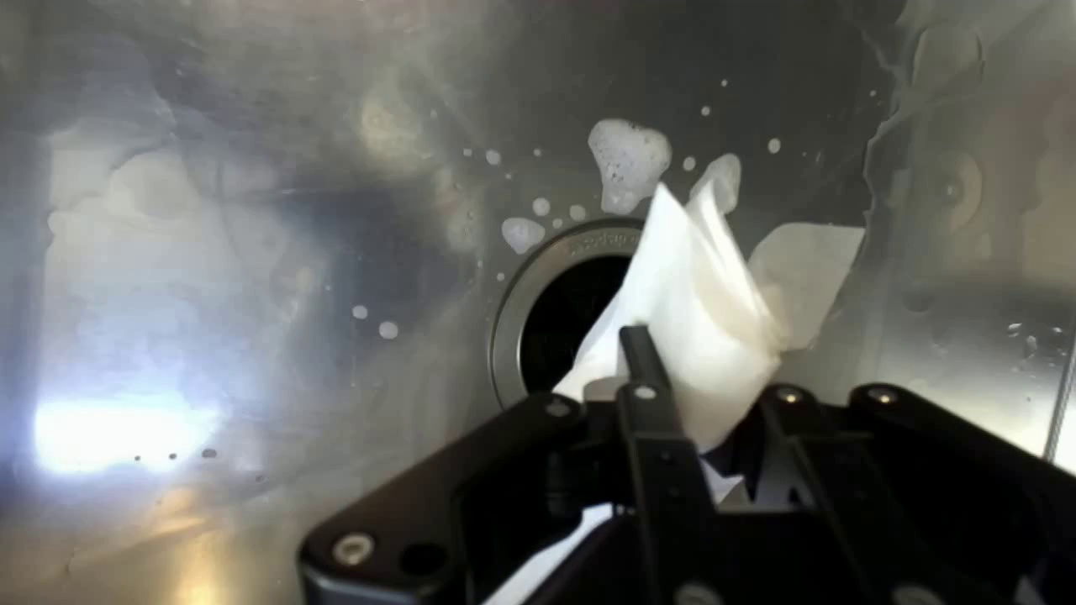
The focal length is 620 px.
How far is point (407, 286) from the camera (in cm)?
24.9
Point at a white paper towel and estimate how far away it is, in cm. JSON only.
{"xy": [689, 295], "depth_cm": 14.1}
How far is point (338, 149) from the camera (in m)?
0.235
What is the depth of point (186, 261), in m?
0.225
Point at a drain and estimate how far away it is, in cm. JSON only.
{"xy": [561, 291], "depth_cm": 27.0}
